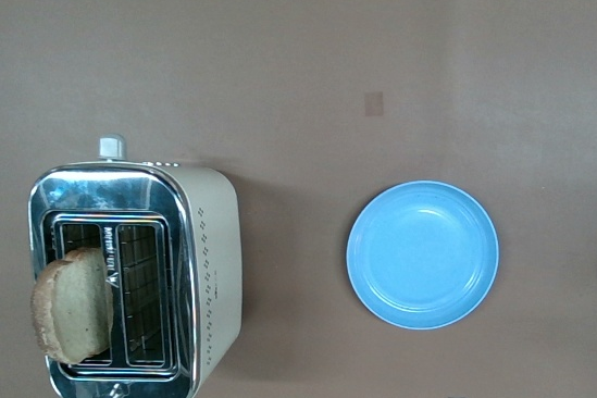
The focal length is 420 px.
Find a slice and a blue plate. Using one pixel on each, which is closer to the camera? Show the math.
Slice: at (71, 297), depth ≈ 37.8 cm
Blue plate: at (421, 257), depth ≈ 57.0 cm
Depths: 37.8 < 57.0
Answer: slice
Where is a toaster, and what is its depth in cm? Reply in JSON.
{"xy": [163, 219], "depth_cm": 38.4}
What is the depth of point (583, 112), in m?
0.539
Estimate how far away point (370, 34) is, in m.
0.523
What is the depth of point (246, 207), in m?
0.564
